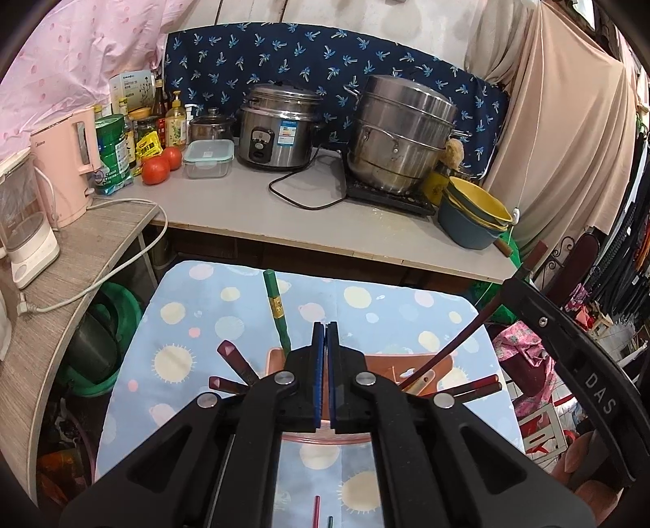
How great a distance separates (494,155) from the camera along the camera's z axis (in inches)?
31.39

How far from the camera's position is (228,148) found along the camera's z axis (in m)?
0.65

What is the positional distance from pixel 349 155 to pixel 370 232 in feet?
0.90

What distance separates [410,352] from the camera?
1.296ft

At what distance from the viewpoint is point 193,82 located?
724 mm

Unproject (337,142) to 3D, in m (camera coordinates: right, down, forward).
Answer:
(0.051, -0.505, 0.957)

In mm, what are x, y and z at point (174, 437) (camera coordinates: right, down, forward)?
(-42, 48, 47)

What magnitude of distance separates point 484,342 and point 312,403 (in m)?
0.53

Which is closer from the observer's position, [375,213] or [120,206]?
[120,206]

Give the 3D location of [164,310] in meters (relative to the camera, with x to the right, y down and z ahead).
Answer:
(-0.274, 0.080, 0.356)

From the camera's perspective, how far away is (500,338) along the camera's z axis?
76.1cm

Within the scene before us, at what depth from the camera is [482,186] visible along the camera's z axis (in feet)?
2.92

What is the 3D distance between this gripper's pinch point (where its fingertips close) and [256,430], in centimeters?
8.1

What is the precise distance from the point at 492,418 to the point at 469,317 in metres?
0.24

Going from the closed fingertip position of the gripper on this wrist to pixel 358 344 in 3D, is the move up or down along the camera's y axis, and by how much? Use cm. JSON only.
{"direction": "down", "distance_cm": 9.8}

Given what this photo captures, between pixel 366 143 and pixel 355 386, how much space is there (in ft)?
2.17

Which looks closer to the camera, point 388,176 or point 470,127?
point 388,176

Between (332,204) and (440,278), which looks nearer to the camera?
(332,204)

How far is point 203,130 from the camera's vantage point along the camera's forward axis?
0.72 metres

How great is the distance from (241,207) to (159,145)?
1.444 ft

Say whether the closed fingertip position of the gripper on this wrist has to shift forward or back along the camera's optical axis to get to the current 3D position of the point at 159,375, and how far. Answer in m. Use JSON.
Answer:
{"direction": "forward", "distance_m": 0.144}

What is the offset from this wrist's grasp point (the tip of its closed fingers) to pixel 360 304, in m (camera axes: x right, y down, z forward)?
(0.066, 0.041, 0.327)

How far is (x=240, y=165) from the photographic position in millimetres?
730

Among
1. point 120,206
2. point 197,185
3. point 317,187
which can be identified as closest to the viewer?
point 120,206

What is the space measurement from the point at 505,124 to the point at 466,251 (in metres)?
0.63

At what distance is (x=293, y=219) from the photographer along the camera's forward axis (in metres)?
0.56

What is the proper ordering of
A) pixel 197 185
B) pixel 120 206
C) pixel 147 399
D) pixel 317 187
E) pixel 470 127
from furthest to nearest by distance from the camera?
pixel 470 127 > pixel 317 187 > pixel 197 185 > pixel 120 206 > pixel 147 399
